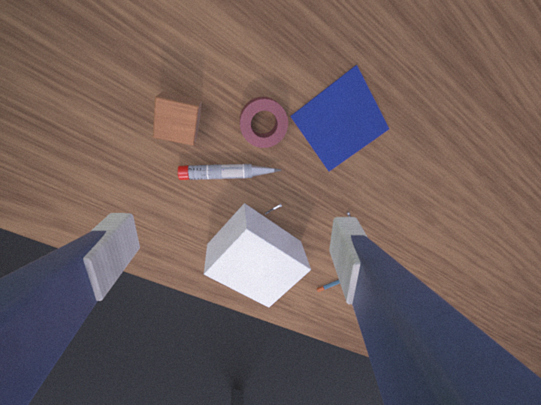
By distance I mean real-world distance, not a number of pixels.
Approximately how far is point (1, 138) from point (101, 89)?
0.132 m

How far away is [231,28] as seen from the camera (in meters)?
0.296

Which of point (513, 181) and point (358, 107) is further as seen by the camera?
point (513, 181)

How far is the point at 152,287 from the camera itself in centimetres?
165.6

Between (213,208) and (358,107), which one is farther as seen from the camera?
(213,208)

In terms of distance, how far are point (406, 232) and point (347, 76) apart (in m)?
0.275

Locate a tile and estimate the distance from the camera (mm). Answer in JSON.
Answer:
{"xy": [341, 119], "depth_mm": 355}

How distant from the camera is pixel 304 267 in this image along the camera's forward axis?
1.260 ft

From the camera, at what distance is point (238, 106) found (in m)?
0.335

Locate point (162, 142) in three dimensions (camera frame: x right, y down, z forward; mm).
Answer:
(-133, -74, 344)

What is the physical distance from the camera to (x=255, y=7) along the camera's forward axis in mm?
289

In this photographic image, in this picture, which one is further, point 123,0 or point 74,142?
point 74,142

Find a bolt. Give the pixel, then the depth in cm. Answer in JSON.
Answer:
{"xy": [273, 208], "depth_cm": 40.6}

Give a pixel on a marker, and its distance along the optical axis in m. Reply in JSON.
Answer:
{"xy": [222, 171], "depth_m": 0.353}

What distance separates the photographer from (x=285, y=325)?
542mm

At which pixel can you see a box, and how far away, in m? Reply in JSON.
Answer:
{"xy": [255, 257], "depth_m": 0.365}

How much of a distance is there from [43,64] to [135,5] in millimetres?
115

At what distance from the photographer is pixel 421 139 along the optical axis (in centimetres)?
38.5

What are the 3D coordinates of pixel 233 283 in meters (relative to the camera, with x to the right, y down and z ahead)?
(-0.051, 0.110, 0.382)

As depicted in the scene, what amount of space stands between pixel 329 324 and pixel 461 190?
341mm

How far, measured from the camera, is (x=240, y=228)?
35.9 cm

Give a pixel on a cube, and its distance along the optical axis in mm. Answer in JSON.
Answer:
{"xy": [176, 118], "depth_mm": 292}
